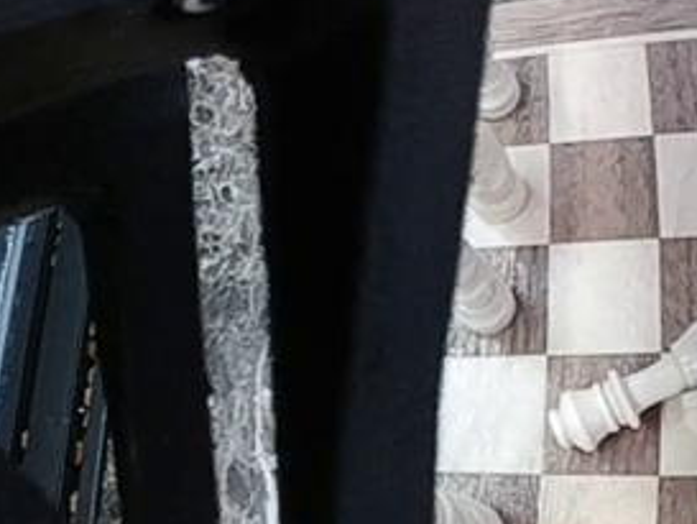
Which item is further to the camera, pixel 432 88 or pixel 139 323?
pixel 139 323

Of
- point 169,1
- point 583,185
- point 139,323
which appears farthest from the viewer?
point 583,185

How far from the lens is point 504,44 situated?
260 mm

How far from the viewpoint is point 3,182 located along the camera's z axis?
8.6cm

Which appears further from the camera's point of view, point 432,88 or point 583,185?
point 583,185

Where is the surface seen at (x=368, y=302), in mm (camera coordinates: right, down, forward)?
(1, 3, 60)

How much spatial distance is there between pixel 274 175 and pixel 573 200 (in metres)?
0.182

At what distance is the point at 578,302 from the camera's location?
222 millimetres

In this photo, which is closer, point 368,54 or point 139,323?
point 368,54

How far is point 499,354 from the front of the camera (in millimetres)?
227

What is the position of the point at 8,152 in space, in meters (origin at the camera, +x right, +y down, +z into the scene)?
(-0.035, -0.012, 0.087)

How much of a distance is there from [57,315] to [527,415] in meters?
0.194

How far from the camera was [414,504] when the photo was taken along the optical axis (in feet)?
0.210

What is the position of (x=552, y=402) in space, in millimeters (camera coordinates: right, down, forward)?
(52, 35, 216)

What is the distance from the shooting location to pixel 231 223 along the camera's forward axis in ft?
1.012

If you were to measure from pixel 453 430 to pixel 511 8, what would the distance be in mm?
131

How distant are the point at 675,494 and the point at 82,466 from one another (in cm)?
20.4

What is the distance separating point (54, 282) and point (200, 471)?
0.261 meters

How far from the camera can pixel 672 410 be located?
0.202 meters

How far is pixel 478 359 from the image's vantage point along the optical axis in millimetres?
228

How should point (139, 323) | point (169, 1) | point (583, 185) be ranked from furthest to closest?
point (583, 185) → point (139, 323) → point (169, 1)

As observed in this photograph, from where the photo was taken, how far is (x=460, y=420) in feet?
0.734
